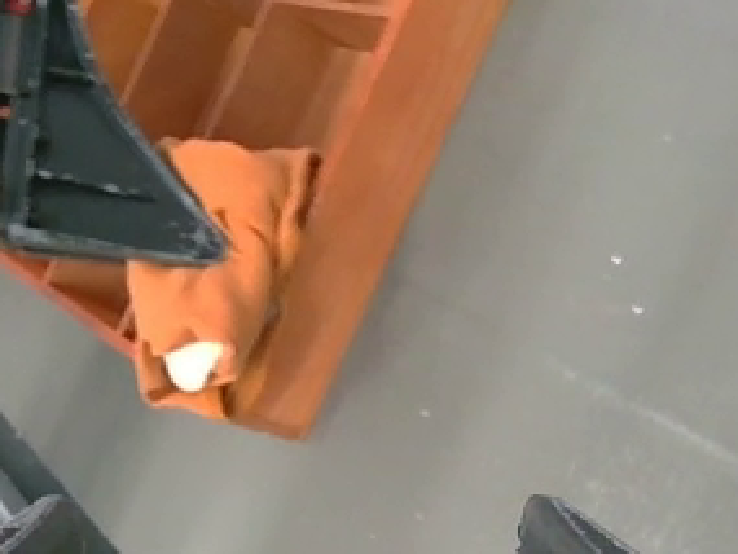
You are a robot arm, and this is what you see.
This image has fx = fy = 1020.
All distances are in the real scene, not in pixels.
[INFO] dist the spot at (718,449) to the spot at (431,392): 11.7 centimeters.
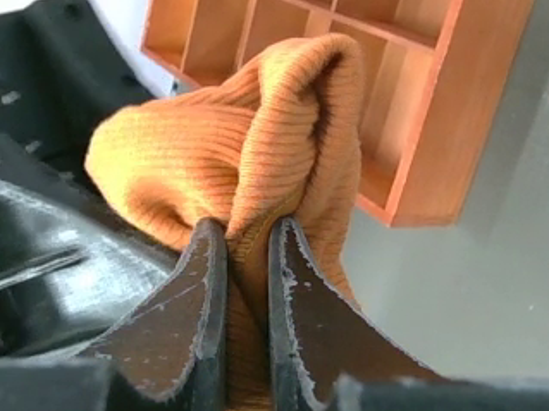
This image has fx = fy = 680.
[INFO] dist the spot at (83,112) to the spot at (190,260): 12.0 centimeters.
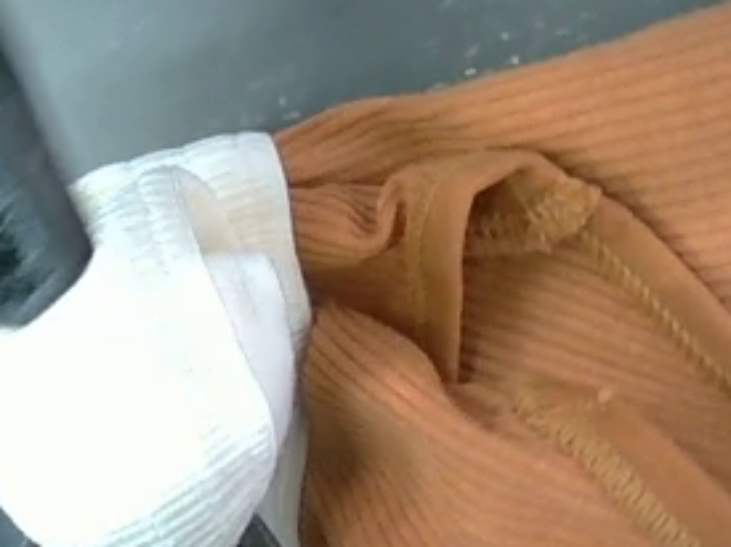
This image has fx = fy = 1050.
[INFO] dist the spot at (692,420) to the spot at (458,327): 2.7 centimeters.
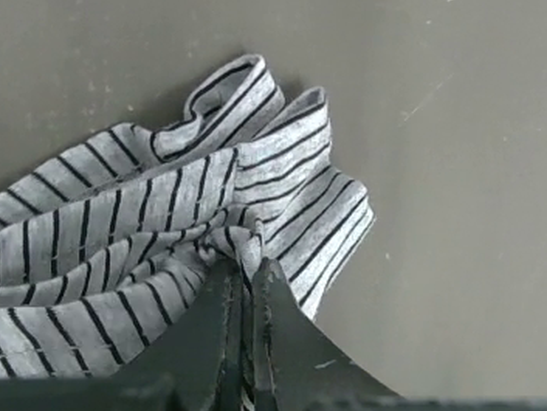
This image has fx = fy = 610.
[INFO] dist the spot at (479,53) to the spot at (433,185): 4.2 centimeters.
